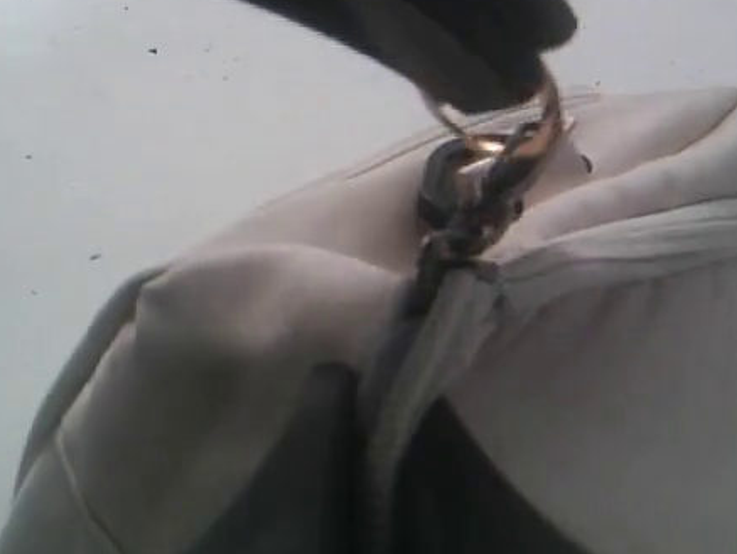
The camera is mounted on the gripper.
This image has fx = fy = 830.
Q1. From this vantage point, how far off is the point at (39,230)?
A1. I'd estimate 0.350 metres.

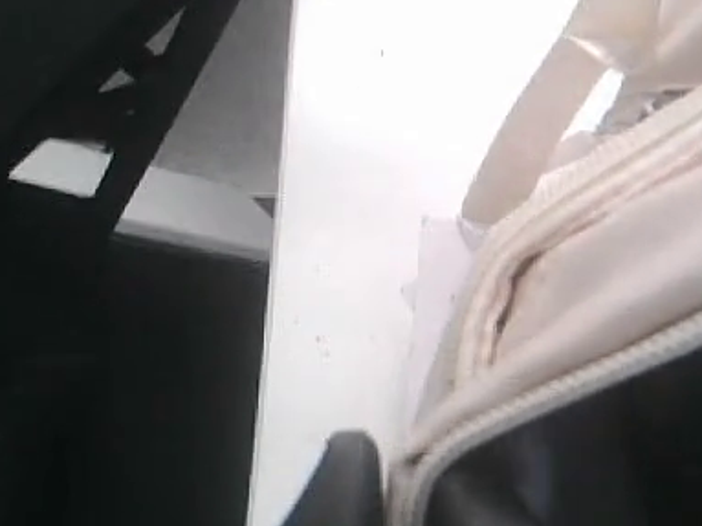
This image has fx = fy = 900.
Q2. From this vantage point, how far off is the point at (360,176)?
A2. I'd estimate 0.277 metres.

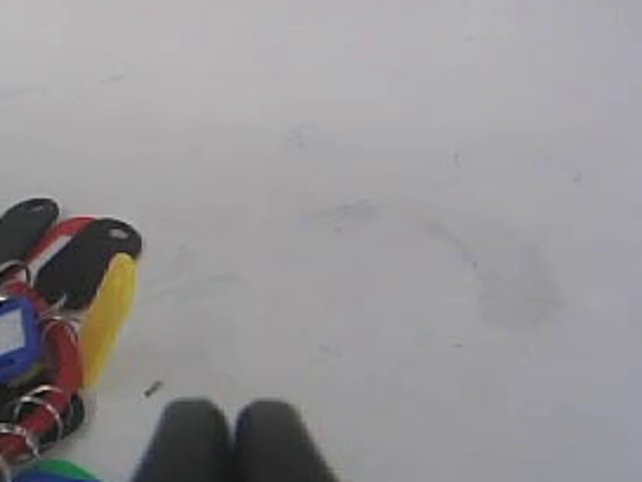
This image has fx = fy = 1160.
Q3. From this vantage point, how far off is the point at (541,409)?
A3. I'd estimate 0.352 metres.

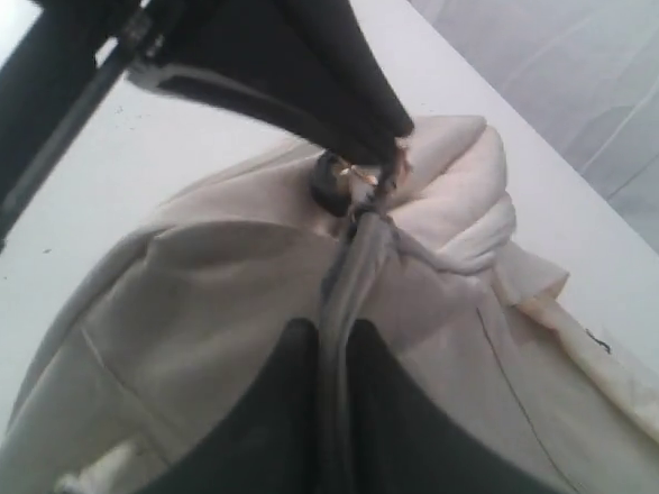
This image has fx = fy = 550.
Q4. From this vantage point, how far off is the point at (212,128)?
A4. I'd estimate 0.467 metres.

